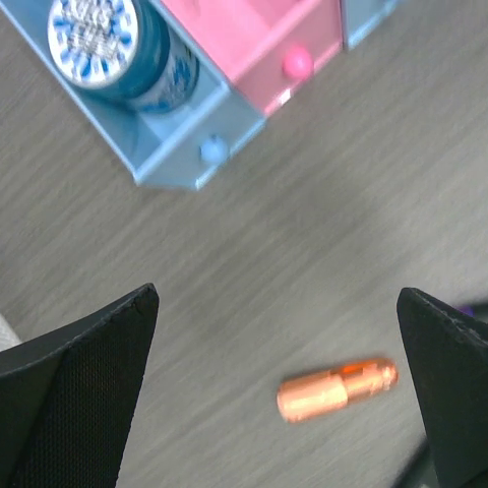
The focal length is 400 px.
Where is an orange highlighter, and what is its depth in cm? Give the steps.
Position in the image: (306, 397)
Opposite edges: (279, 405), (396, 369)
Size in pixels = sqrt((396 - 279)^2 + (405 - 369)^2) = 122 px
True size ≈ 8.4 cm
Depth = focal length * true size / size in pixels = 400 * 8.4 / 122 = 27.5 cm
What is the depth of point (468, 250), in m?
0.265
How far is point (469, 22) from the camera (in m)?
0.259
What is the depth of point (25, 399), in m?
0.071
